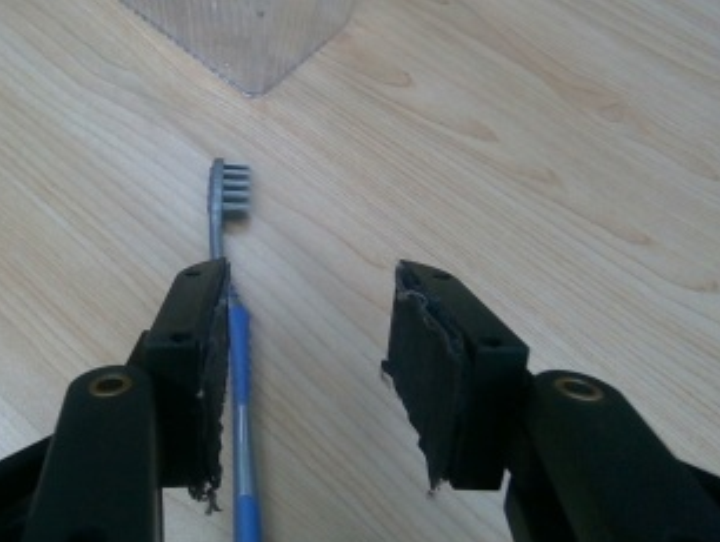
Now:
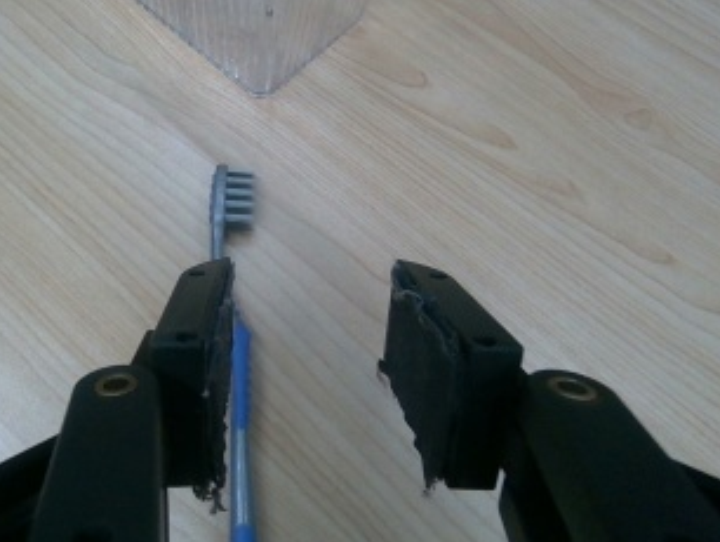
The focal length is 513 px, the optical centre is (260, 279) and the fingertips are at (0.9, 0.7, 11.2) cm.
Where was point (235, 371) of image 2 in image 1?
[235, 352]
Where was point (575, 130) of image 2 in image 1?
[552, 123]
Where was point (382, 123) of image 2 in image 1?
[370, 120]
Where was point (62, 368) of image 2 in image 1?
[68, 352]
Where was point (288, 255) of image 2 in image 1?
[283, 242]
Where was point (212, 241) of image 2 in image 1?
[211, 230]
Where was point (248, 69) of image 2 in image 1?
[241, 72]
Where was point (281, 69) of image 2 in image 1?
[272, 72]
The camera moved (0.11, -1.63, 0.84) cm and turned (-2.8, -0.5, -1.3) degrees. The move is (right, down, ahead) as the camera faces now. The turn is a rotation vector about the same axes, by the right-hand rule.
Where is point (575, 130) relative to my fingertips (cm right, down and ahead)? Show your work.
Match in image 1: (552, 123)
Lens distortion: small
Without the rotation = (552, 123) rotated by (2.8, 0.5, 1.3) degrees = (567, 101)
Parallax in y = 101 - 130 = -29 px
Pixels from centre = 101 - 279 = -178 px
Depth = (focal length × move down - pixels from centre × move ahead) / parallax = (513 × (-1.63) - (-178) × 0.84) / (-29) = (-836.19 - (-149.52)) / (-29) = -686.67 / (-29) = 23.7 cm
Right of the camera = (x - centre x) × depth / focal length = (575 - 260) × 23.7 / 513 = 14.6 cm
Down from the camera = (y - centre y) × depth / focal length = (130 - 279) × 23.7 / 513 = -6.9 cm
Offset = (right, down, depth) - fingertips = (14.6, -6.9, 23.7) - (0.9, 0.7, 11.2) = (13.7, -7.6, 12.5) cm
Would closing now pinch that exact spot? no
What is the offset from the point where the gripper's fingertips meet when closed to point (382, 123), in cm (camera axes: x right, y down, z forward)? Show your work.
Match in image 1: (370, 120)
Lens distortion: small
Without the rotation = (370, 120) rotated by (2.8, 0.5, 1.3) degrees = (380, 94)
Parallax in y = 94 - 123 = -29 px
Pixels from centre = 94 - 279 = -185 px
Depth = (focal length × move down - pixels from centre × move ahead) / parallax = (513 × (-1.63) - (-185) × 0.84) / (-29) = (-836.19 - (-155.4)) / (-29) = -680.79 / (-29) = 23.5 cm
Right of the camera = (x - centre x) × depth / focal length = (382 - 260) × 23.5 / 513 = 5.6 cm
Down from the camera = (y - centre y) × depth / focal length = (123 - 279) × 23.5 / 513 = -7.1 cm
Offset = (right, down, depth) - fingertips = (5.6, -7.1, 23.5) - (0.9, 0.7, 11.2) = (4.7, -7.8, 12.3) cm
Would closing now pinch that exact spot? no
